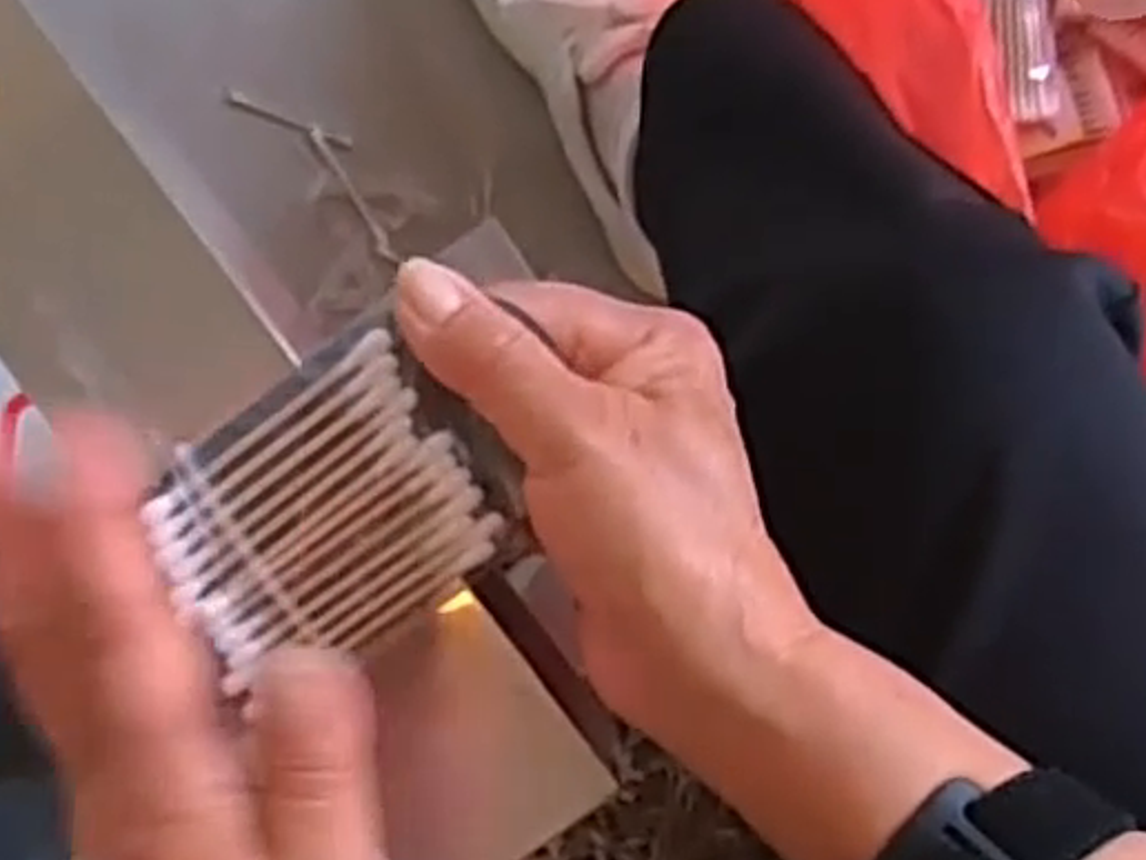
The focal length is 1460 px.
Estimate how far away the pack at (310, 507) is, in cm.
34.2
